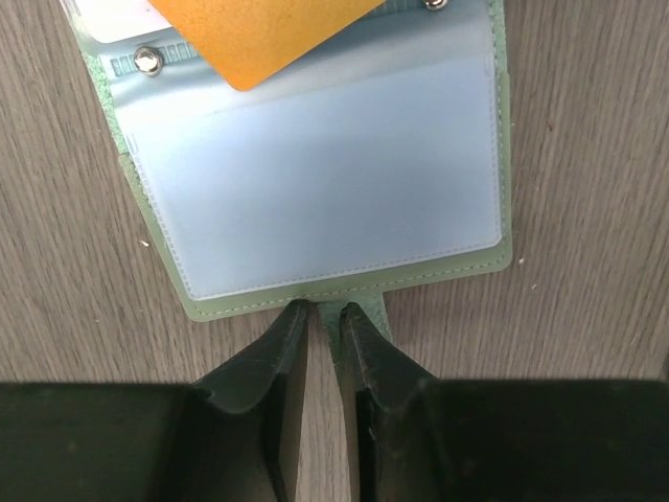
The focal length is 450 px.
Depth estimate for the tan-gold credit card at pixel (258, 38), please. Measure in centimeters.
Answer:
~10.0 centimeters.
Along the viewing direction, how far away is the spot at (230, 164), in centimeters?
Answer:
~11.9 centimeters.
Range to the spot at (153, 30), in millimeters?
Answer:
~102 millimeters.
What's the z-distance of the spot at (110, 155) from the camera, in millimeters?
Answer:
~124 millimeters.
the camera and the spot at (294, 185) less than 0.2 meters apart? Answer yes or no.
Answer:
Yes.
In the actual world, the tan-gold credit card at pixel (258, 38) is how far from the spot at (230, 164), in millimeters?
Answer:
~33 millimeters.
